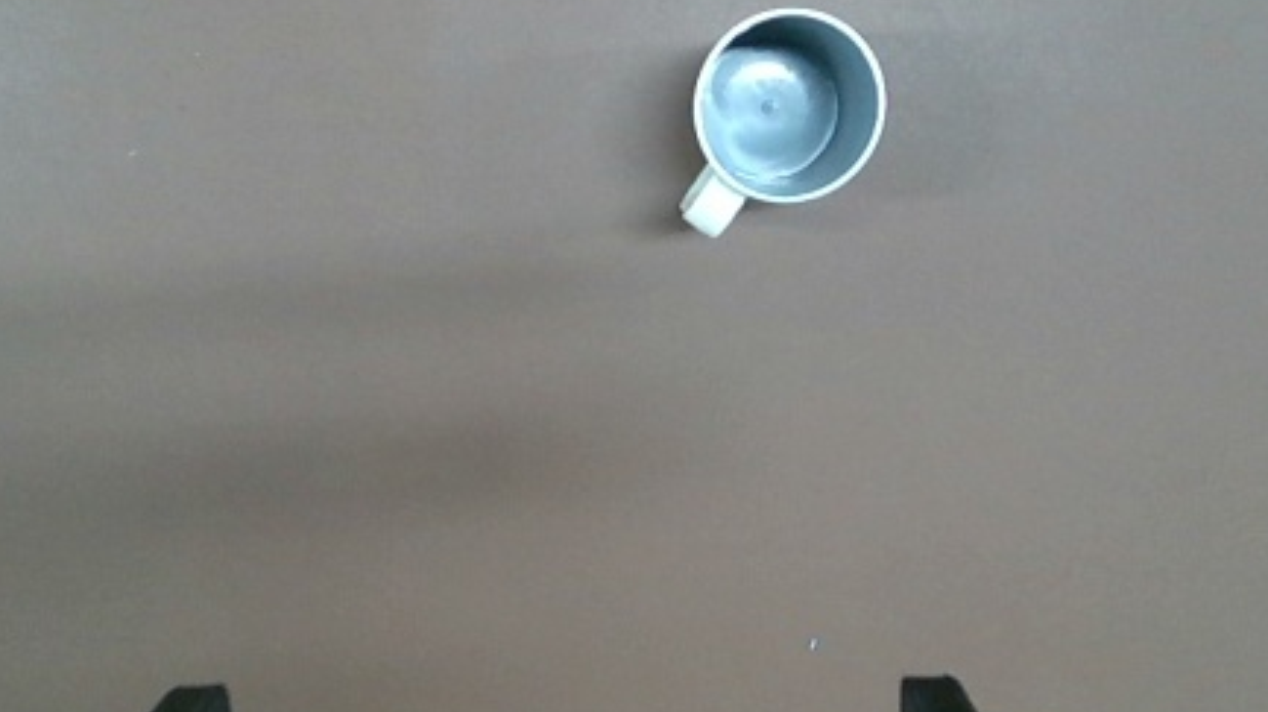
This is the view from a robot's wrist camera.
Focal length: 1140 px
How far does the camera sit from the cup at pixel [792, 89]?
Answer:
0.58m
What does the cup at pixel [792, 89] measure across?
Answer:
0.09m
